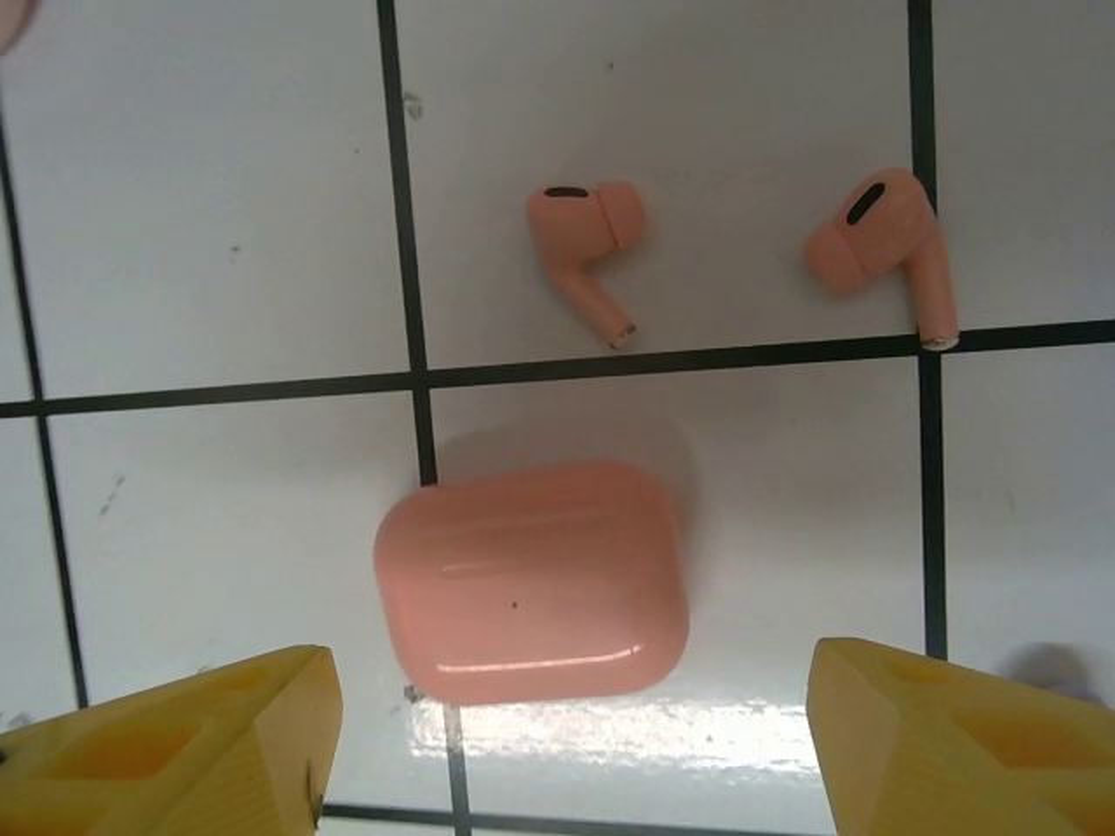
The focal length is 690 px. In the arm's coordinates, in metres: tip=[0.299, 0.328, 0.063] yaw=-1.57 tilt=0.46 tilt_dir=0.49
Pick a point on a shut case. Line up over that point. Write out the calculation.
Shut case: pixel (532, 580)
Going straight down, the gripper lands at: (610, 603)
Offset right in the image ≈ -0.015 m
Offset up in the image ≈ 0.004 m
Image right, in the arm's axes = (cos(yaw), sin(yaw)) = (cos(-1.57), sin(-1.57)) = (0.001, -1.000)
Image up, in the arm's axes = (-sin(yaw), cos(yaw)) = (1.000, 0.001)
Move = offset right · image right + offset up · image up = -0.015 · (0.001, -1.000) + 0.004 · (1.000, 0.001) = (0.004, 0.015) m
New position = tip + move = (0.299, 0.328) + (0.004, 0.015) = (0.303, 0.343) m
Distance to move = √(0.004² + 0.015²) = 0.016 m
Lined up before moving (within 0.02 m)? 0.016 < 0.02, so yes
